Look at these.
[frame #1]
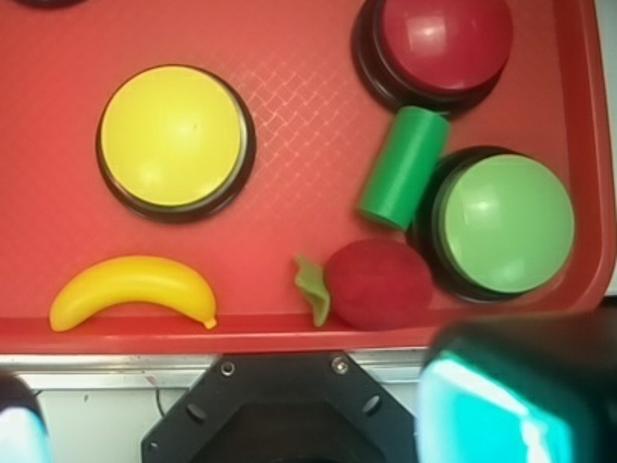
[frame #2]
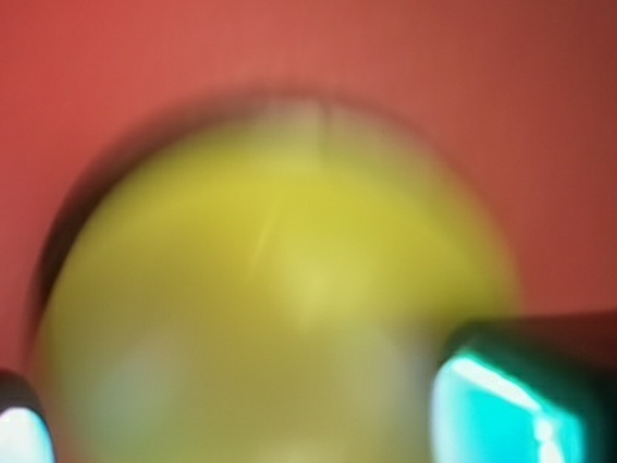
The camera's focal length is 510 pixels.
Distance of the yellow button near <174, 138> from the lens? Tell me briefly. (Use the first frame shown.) Depth: 24.1 centimetres.
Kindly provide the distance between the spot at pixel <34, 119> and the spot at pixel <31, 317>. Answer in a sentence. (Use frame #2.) It's about 4.2 centimetres.
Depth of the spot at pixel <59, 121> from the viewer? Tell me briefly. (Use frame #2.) About 10.0 centimetres.
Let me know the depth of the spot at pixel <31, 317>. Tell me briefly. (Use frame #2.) 10.2 centimetres or so.
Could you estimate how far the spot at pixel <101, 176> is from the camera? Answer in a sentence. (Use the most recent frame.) It's 10.2 centimetres away.
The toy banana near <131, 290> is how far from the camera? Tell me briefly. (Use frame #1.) Roughly 25.0 centimetres.
